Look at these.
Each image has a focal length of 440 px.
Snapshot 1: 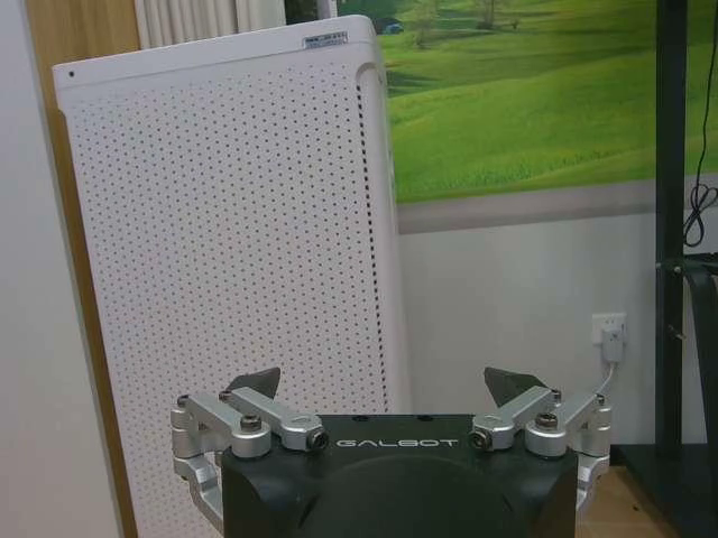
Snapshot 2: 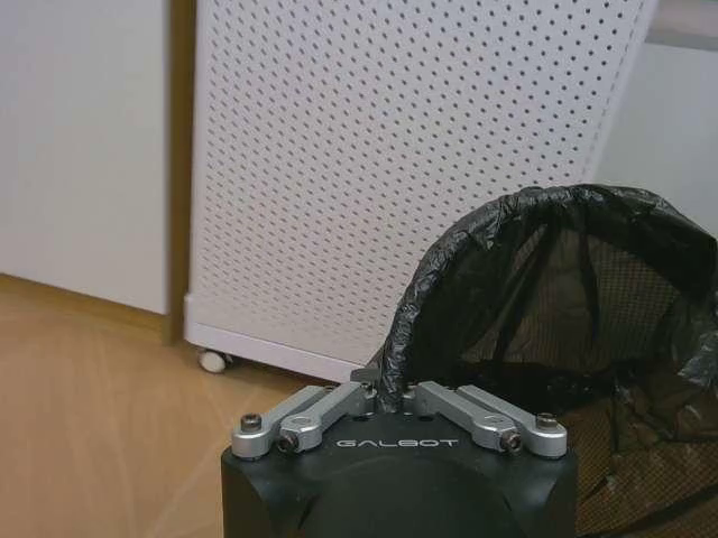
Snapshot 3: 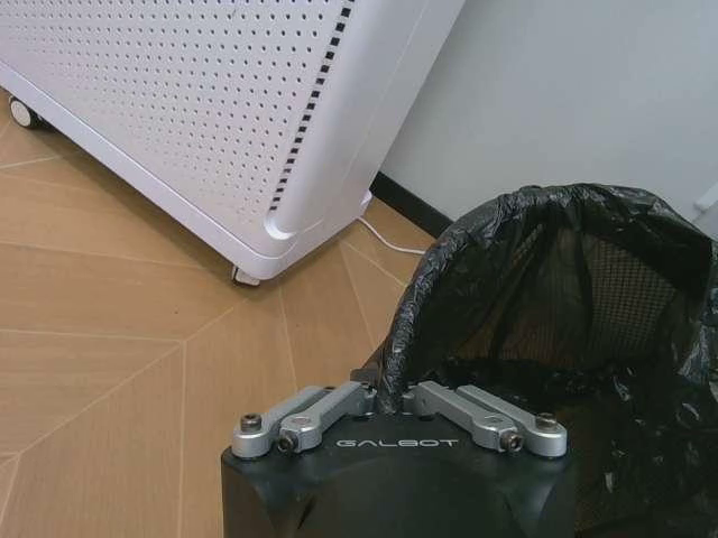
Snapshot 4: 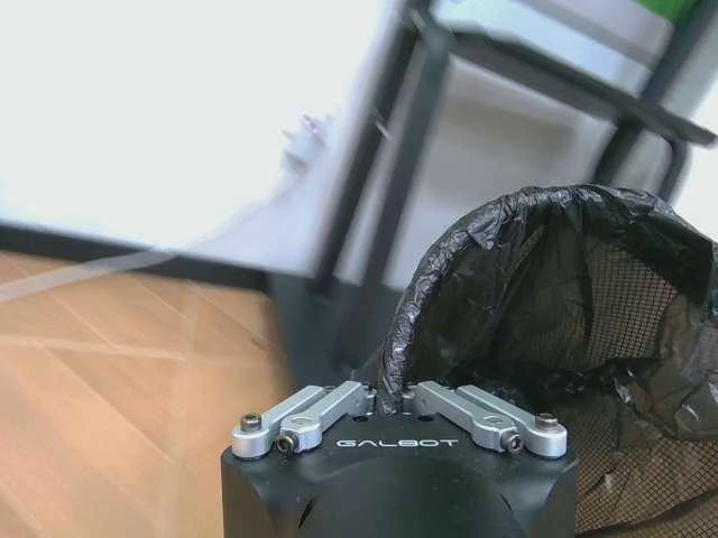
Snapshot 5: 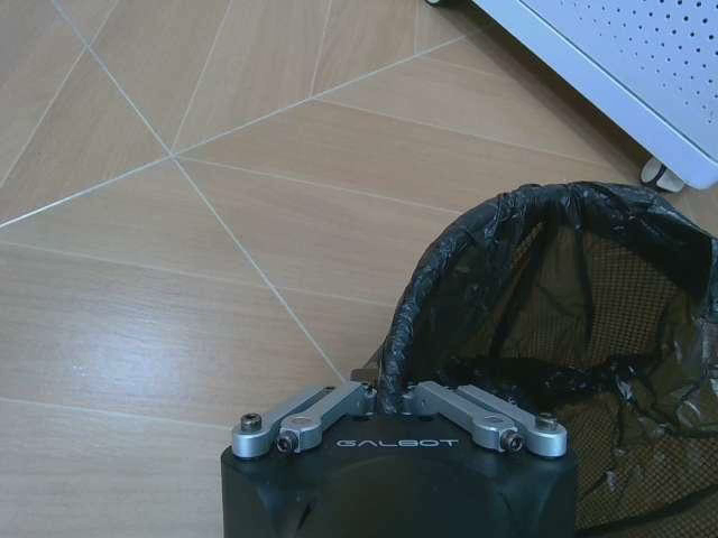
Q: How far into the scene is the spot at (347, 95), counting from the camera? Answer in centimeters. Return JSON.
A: {"estimate_cm": 60.7}
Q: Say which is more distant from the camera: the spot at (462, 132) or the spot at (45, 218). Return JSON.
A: {"estimate": "spot at (462, 132)"}
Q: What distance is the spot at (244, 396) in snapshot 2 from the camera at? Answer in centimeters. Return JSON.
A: {"estimate_cm": 73.7}
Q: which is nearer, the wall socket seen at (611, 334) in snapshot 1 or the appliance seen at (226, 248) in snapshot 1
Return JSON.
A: {"estimate": "appliance"}
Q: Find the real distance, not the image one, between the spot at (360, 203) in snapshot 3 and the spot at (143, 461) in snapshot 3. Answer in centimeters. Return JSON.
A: {"estimate_cm": 52.2}
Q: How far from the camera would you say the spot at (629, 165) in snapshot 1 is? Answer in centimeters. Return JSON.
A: {"estimate_cm": 109.5}
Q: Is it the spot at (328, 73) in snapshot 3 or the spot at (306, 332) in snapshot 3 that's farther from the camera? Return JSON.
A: {"estimate": "spot at (306, 332) in snapshot 3"}
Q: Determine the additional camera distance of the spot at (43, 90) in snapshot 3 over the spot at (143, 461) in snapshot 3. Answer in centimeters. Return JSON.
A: {"estimate_cm": 20.9}
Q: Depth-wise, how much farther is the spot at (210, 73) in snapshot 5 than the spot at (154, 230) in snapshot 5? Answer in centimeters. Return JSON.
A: {"estimate_cm": 11.7}
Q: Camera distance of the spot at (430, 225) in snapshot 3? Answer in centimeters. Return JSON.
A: {"estimate_cm": 102.8}
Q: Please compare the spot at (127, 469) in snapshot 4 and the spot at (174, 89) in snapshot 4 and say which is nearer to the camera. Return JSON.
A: {"estimate": "spot at (127, 469) in snapshot 4"}
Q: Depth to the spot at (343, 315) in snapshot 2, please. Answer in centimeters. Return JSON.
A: {"estimate_cm": 66.9}
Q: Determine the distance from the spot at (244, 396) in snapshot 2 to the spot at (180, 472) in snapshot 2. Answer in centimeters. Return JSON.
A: {"estimate_cm": 17.8}
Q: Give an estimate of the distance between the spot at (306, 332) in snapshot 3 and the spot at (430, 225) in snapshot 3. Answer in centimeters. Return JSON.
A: {"estimate_cm": 48.2}
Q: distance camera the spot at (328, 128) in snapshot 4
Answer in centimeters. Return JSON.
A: {"estimate_cm": 81.6}
